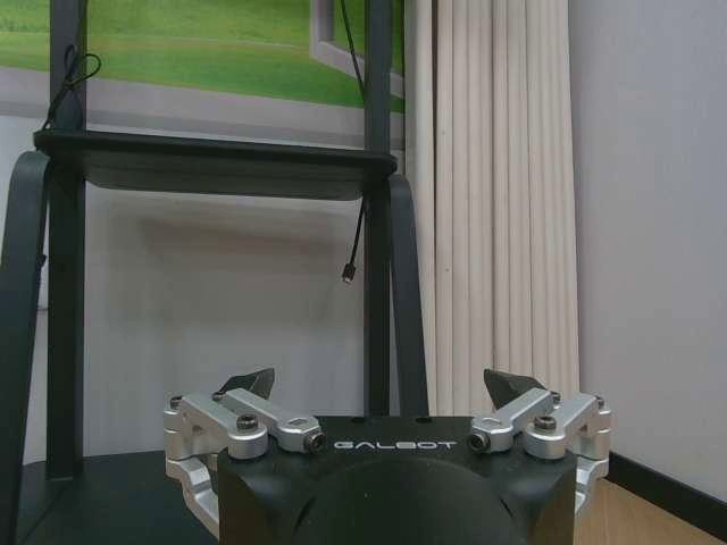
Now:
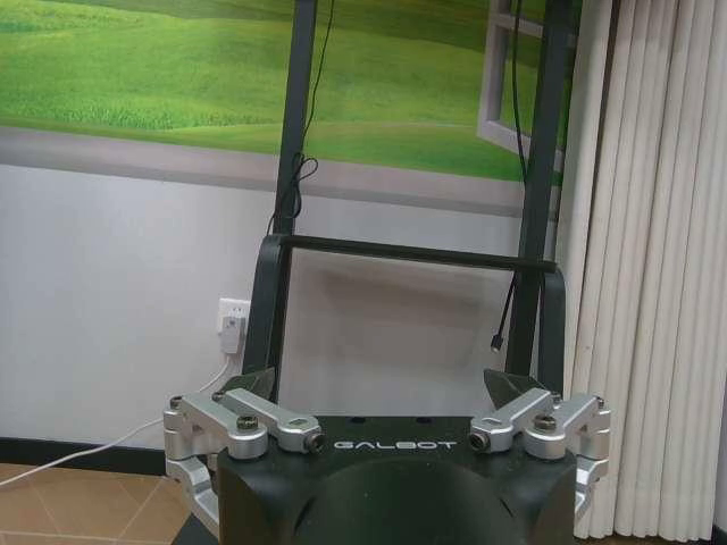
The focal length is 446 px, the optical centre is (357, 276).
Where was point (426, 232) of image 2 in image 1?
hidden
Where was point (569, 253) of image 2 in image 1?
[417, 173]
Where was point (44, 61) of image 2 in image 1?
out of view
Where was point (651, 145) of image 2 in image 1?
[484, 56]
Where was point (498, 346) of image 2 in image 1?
[350, 276]
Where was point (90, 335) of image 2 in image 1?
out of view
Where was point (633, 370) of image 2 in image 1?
[494, 290]
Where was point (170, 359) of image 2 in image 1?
out of view
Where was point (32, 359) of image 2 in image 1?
out of view
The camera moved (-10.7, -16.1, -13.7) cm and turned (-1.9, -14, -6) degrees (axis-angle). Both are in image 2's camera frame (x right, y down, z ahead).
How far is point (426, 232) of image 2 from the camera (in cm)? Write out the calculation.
Match in image 1: hidden, so can't triangulate
Depth ≈ 105.7 cm
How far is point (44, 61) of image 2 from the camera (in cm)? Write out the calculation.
Match in image 1: out of view, so can't triangulate
Depth ≈ 99.7 cm
